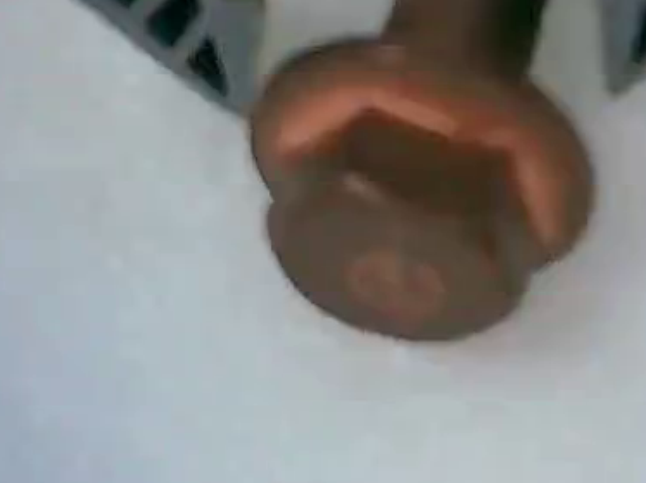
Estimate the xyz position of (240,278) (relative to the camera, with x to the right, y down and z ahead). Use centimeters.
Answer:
(-1.5, 0.7, 14.7)

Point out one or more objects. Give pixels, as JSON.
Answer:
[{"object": "copper-coloured bolt", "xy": [413, 216]}]

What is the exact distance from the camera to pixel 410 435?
0.533 feet

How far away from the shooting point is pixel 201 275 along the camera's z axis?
14.6 cm

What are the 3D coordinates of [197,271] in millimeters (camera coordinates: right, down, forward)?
(-23, 6, 146)

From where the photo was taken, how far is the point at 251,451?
16.4cm

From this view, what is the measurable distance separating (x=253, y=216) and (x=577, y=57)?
0.06 metres

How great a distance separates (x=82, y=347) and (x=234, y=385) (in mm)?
30

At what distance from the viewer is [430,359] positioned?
0.15 m

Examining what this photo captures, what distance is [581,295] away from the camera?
0.486ft

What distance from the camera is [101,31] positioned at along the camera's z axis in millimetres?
127

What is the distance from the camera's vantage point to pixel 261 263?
14.5cm

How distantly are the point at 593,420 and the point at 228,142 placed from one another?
0.09 m

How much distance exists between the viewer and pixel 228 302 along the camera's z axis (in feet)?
0.49
